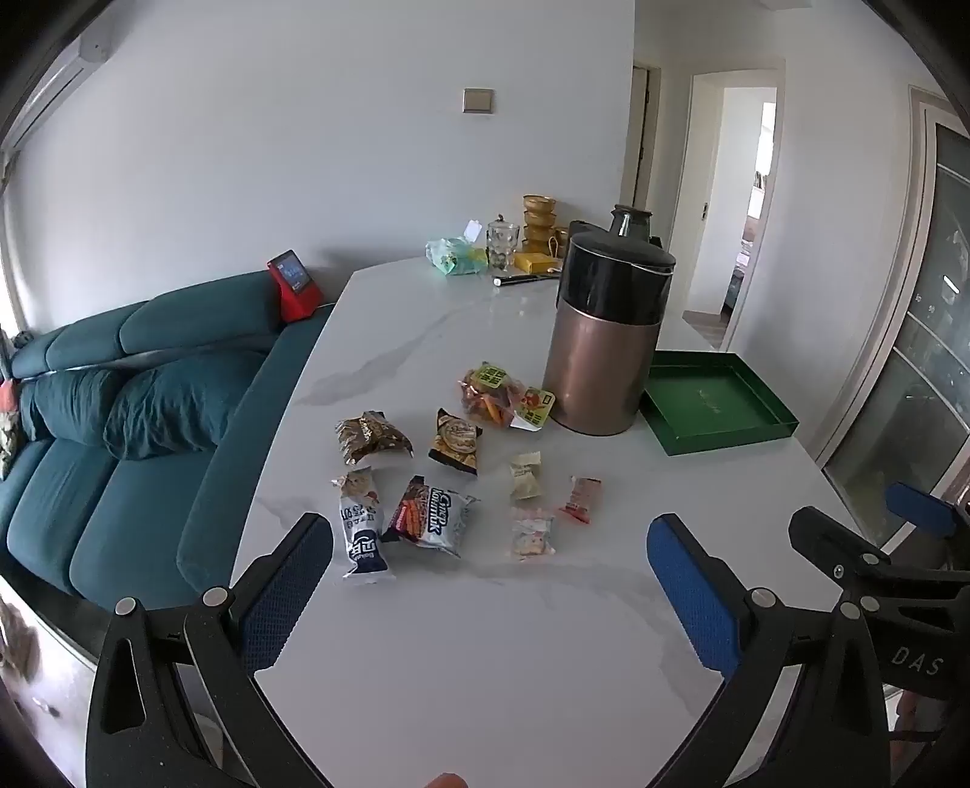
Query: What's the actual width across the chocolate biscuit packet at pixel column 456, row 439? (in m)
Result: 0.049 m
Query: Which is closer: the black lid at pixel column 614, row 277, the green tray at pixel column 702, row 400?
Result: the black lid
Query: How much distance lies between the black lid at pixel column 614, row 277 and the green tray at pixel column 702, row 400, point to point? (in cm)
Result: 32.9 cm
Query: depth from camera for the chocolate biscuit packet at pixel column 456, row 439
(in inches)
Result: 17.1 in
